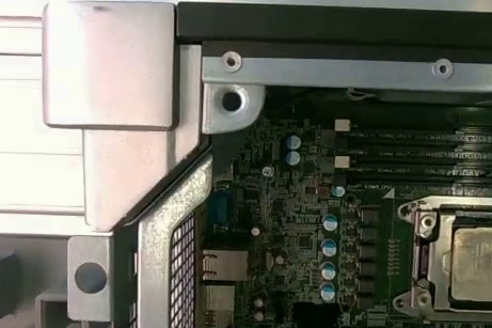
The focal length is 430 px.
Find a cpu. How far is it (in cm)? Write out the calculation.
Pixel: (483, 262)
Edge pixels: (486, 303), (489, 228)
Span in pixels = √((489 - 486)² + (303 - 228)²) = 75 px
Actual span ≈ 4.4 cm
Depth = focal length × actual span / span in pixels = 430 × 4.4 / 75 = 25.2 cm
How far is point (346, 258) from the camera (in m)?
0.253
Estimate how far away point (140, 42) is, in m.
0.098
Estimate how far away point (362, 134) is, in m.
0.247
